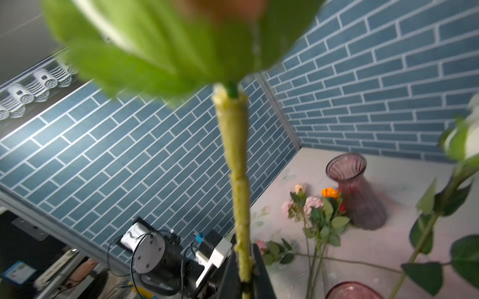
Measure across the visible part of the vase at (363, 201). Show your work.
Actual size: about 22.7 cm
Edge pixels: (340, 154), (376, 228)
Apparent size = sqrt((376 - 340)^2 + (228 - 154)^2) = 82 px
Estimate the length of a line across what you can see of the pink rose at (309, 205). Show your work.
Actual size: about 7.2 cm
Edge pixels: (304, 209), (320, 198)
Apparent size = sqrt((320 - 304)^2 + (209 - 198)^2) = 19 px
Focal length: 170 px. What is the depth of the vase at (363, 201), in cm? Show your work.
Distance from the camera = focal length * actual size / apparent size = 170 * 22.7 / 82 = 47.1 cm
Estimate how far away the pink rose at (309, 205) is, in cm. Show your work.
Distance from the camera = focal length * actual size / apparent size = 170 * 7.2 / 19 = 64.4 cm
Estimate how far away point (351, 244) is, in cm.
50.8
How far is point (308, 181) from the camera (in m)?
0.79
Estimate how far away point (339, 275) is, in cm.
47.0
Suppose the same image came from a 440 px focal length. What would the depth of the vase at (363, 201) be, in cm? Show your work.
Distance from the camera = focal length * actual size / apparent size = 440 * 22.7 / 82 = 121.8 cm
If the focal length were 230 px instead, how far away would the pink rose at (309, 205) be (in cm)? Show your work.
Distance from the camera = focal length * actual size / apparent size = 230 * 7.2 / 19 = 87.2 cm
